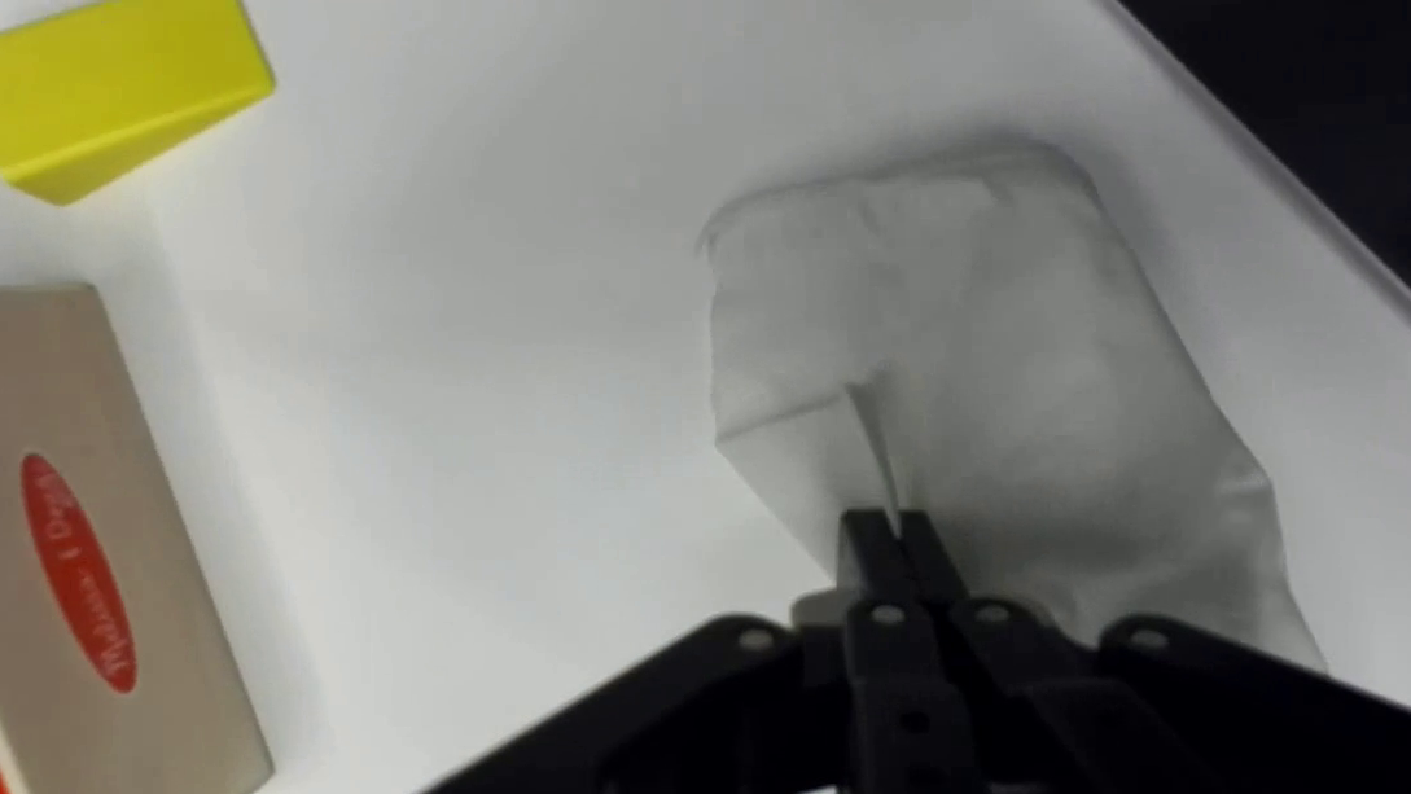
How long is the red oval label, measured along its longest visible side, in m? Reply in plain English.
Around 0.056 metres, longest side.
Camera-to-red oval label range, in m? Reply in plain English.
That's 0.205 metres.
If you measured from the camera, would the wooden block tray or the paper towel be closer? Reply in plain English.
I'd say the paper towel.
